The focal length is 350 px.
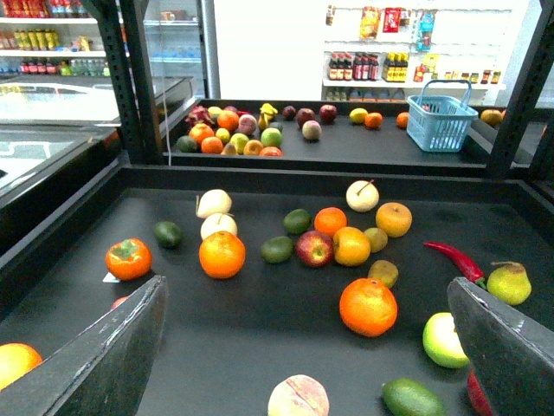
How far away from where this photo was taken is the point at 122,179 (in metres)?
1.103

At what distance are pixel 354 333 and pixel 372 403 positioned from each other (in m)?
0.129

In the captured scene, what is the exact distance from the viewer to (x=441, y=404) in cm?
47.5

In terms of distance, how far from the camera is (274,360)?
57.8 cm

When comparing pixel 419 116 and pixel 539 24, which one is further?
pixel 419 116

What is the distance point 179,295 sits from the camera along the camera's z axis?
27.77 inches

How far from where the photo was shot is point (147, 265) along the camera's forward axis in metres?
0.729

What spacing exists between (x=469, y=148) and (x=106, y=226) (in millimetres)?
1421

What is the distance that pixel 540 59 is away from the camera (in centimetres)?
88.8

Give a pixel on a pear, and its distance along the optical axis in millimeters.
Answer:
(509, 283), 674 millimeters

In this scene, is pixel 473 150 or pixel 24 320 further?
pixel 473 150

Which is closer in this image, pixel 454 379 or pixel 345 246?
pixel 454 379

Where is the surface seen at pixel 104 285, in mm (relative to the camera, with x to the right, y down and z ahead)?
(-368, 156, 728)

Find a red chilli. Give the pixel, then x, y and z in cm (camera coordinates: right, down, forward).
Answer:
(454, 260), at (41.2, 11.2, 79.5)

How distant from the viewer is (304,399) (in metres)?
0.459

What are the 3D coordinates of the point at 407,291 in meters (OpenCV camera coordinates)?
(0.272, 0.167, 0.720)

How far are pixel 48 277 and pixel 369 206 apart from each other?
82.1 centimetres

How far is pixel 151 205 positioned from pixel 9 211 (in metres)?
0.338

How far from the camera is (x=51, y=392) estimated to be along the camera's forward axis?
0.060m
